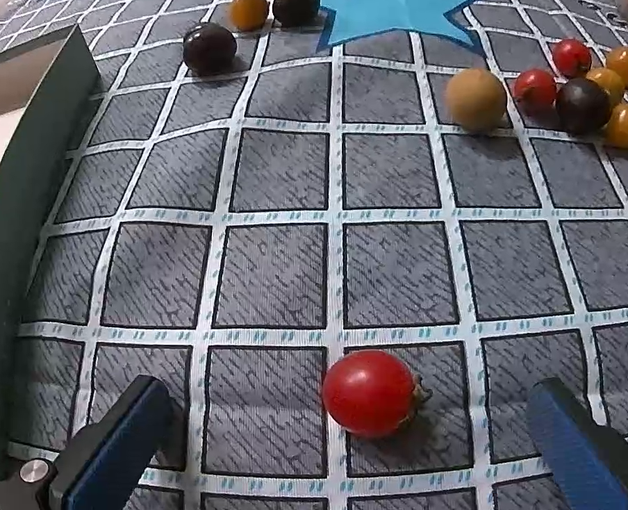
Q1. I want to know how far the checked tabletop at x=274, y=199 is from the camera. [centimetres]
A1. I'd estimate 14.9 centimetres.

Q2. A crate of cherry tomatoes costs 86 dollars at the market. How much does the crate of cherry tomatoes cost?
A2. The crate costs 86 dollars.

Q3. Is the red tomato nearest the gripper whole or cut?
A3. The tomato is whole.

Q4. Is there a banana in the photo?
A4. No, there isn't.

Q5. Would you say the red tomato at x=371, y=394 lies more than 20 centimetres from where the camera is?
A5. No

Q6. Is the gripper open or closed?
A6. The gripper is open.

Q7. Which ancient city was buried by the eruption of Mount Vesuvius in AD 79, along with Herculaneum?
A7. Pompeii was buried by that eruption.

